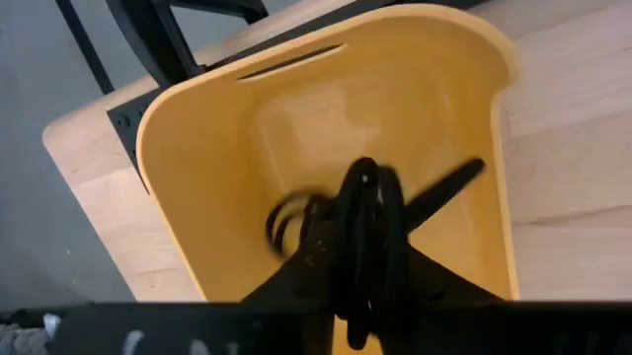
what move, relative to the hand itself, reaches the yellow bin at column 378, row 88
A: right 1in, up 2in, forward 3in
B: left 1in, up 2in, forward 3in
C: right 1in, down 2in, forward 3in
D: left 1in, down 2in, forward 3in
A
